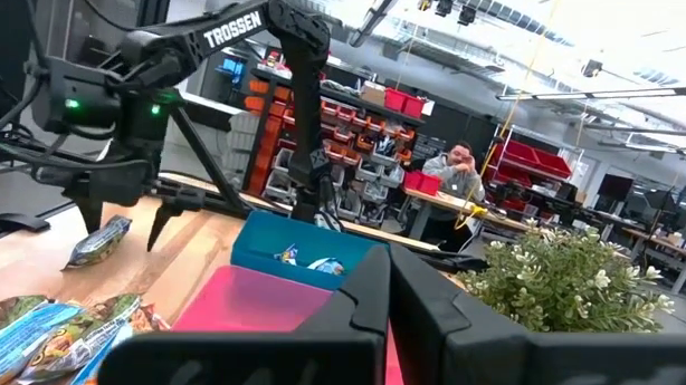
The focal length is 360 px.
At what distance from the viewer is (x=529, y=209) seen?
8.858 feet

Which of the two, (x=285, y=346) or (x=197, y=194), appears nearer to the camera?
(x=285, y=346)

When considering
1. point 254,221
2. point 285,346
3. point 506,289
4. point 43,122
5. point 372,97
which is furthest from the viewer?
point 372,97

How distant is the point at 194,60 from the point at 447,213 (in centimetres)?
232.2

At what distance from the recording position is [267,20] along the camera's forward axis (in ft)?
1.763

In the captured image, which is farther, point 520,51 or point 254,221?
point 520,51

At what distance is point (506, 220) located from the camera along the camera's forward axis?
2.363m

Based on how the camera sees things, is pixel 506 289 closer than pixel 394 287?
No

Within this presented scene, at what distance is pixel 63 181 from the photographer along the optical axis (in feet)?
1.419

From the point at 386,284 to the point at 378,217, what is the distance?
2229 mm

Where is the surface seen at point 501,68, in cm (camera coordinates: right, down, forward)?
(188.7, -147.8, 427.1)

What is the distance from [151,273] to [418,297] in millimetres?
459

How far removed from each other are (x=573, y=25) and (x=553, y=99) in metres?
0.902

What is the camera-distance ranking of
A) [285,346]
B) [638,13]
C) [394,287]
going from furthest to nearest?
[638,13]
[394,287]
[285,346]

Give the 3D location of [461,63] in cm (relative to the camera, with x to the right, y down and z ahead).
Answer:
(143.0, -155.4, 431.5)

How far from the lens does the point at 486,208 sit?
8.427 ft

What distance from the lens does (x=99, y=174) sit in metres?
0.404

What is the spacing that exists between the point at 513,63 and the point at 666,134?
1.917 meters

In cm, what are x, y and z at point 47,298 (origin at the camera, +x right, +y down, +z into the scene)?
(-26.4, 9.5, 32.5)

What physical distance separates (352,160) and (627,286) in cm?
195.0

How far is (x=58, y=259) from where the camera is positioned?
0.417 m

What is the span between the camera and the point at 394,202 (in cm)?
247.6

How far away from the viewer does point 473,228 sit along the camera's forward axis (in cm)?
258.6
